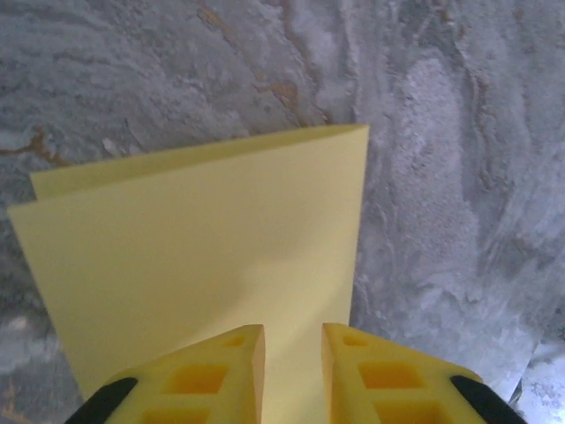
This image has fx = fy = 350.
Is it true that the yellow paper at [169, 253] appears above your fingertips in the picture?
Yes.
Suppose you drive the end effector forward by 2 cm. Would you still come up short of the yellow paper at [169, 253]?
No.
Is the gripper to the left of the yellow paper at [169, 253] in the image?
No.
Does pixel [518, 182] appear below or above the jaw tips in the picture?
Above.
